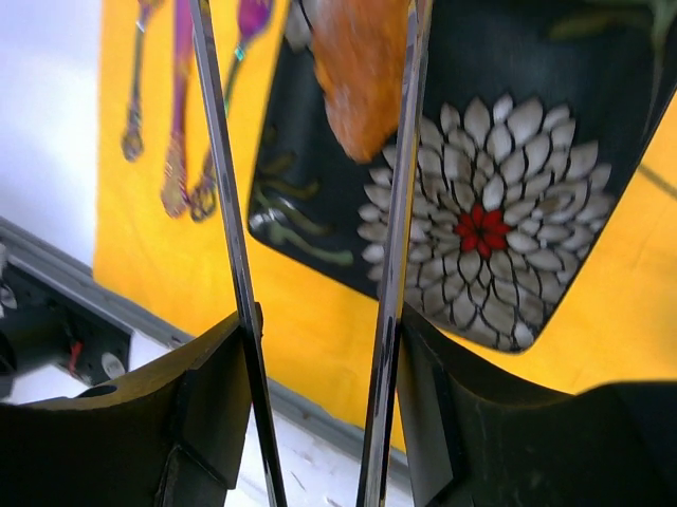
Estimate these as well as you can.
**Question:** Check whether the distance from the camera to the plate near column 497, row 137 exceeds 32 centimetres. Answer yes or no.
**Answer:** No

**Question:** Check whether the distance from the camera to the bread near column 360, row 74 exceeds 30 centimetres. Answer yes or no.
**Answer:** No

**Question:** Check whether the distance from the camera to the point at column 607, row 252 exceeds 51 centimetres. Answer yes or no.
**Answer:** No

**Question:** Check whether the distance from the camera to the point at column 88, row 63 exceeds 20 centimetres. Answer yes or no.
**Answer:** Yes

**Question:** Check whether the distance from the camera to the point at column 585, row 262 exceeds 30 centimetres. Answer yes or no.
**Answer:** No

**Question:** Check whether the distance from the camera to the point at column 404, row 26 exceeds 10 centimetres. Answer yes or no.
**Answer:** Yes

